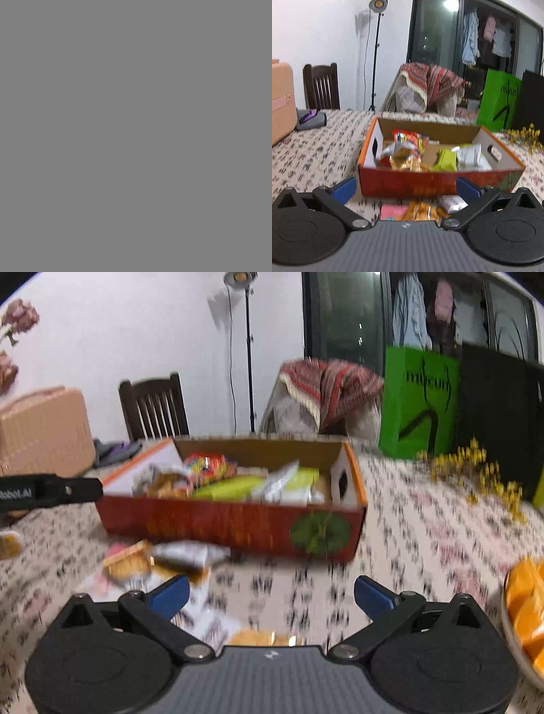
Q1. Depth to pixel (300, 379), please. (in centimetres)
A1. about 107.0 cm

Q2. Depth to the golden snack @ (258, 638), please. (in centimetres)
A2. about 18.1 cm

Q3. Depth to pixel (276, 598), please. (in centimetres)
A3. about 22.4 cm

